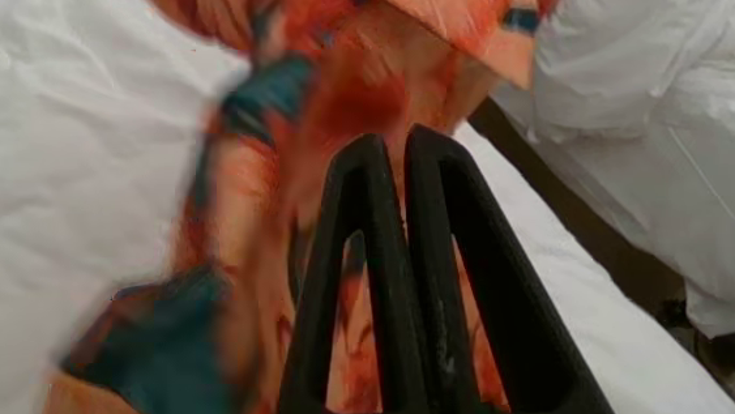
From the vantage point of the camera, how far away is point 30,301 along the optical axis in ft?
1.922

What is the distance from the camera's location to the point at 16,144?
25.73 inches

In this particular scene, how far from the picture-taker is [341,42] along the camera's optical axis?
0.654ft

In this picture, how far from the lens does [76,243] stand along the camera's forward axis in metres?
0.629

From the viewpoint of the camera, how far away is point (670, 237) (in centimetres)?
133.9

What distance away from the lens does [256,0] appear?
0.211 meters

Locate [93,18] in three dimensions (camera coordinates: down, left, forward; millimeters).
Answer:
(-170, 249, 752)

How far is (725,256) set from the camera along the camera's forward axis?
1.304 metres

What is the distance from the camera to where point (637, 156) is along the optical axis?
4.323 feet

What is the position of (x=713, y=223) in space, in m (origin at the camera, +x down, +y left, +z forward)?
(0.026, -0.516, 1.292)

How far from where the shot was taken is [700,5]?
3.958ft

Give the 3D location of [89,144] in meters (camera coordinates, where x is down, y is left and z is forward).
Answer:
(-0.051, 0.228, 0.681)
